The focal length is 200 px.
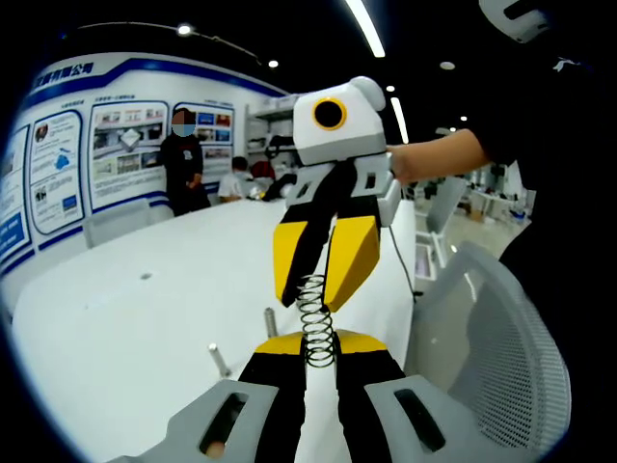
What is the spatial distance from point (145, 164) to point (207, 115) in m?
1.025

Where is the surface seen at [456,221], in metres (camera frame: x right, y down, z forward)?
(3.256, -0.346, 3.833)

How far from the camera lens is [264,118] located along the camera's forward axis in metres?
2.753

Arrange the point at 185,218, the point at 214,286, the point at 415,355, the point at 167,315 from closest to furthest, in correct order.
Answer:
1. the point at 415,355
2. the point at 167,315
3. the point at 214,286
4. the point at 185,218

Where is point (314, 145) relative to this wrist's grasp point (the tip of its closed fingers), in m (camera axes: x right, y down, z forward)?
(-0.002, -0.135, 0.045)

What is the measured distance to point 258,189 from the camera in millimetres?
1440

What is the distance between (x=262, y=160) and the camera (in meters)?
2.939

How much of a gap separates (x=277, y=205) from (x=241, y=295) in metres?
0.875

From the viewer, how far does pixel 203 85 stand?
5.763 ft

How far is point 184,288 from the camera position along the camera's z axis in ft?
1.248

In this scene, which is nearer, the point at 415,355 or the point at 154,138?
the point at 415,355

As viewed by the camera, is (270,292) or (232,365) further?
(270,292)

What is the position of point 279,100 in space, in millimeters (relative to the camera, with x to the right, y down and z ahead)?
(-497, -1958, 2456)

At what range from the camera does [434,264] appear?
65.9cm

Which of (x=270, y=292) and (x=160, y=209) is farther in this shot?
(x=160, y=209)

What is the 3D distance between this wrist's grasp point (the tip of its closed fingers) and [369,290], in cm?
31.9

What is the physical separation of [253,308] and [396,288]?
29.9 centimetres

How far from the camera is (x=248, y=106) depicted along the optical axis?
251.8 centimetres

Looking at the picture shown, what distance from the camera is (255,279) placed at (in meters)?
0.443

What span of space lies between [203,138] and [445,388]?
281.0 centimetres

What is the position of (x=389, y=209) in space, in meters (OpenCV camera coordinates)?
(0.046, -0.016, 0.116)

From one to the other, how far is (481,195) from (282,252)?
6.074 m

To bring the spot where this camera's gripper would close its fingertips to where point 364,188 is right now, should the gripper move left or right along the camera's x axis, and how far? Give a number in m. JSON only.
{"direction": "right", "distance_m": 0.029}

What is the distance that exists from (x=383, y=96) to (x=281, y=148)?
8.643ft

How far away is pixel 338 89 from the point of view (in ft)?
0.426

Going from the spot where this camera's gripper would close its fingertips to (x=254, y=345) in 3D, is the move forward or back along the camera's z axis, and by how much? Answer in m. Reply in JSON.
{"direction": "forward", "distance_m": 0.150}

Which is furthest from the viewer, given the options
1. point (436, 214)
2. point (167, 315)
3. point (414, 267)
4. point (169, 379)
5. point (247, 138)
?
point (247, 138)
